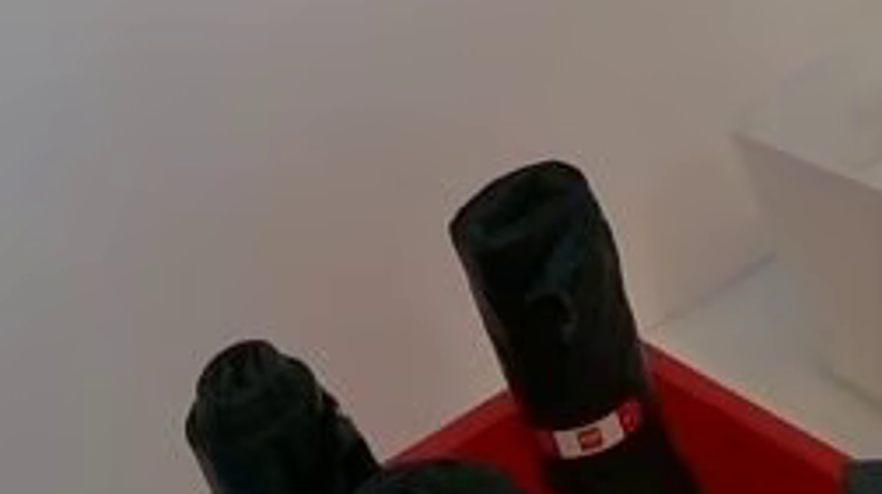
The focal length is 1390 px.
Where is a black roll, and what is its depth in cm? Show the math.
Pixel: (533, 236)
Opposite edges: (531, 425), (649, 380)
Apparent size = √((649 - 531)² + (425 - 380)²) = 126 px
Physical size ≈ 3.9 cm
Distance from the camera = focal length × physical size / apparent size = 1390 × 3.9 / 126 = 43.0 cm
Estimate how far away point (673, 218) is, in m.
0.631
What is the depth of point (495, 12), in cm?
56.7
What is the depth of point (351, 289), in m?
0.557
